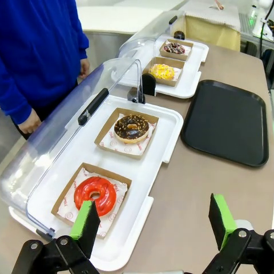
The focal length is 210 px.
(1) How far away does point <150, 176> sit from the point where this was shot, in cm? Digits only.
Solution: 48.1
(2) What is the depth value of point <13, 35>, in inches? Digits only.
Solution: 17.0
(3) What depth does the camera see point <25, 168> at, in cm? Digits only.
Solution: 30.2
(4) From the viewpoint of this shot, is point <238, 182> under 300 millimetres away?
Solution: No
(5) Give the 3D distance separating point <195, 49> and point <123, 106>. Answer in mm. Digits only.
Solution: 524
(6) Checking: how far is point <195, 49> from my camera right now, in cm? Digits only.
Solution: 89.5
